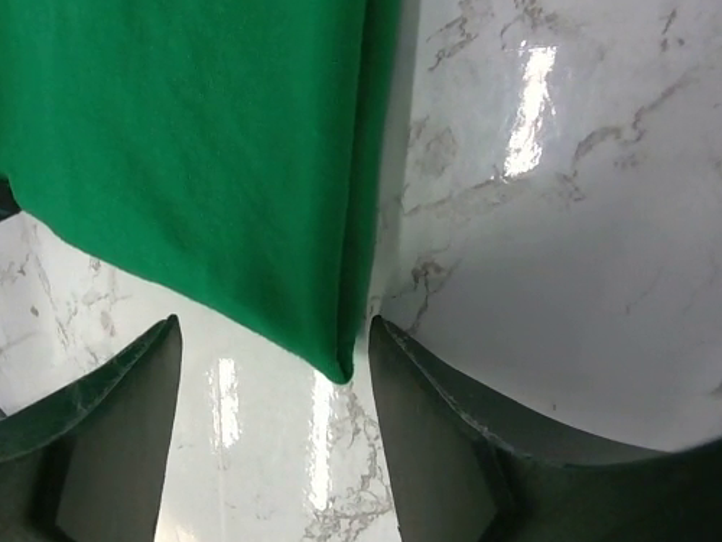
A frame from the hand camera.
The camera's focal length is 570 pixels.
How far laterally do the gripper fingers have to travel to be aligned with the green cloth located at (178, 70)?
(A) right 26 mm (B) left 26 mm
B

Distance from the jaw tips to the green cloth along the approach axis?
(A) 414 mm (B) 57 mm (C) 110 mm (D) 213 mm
B

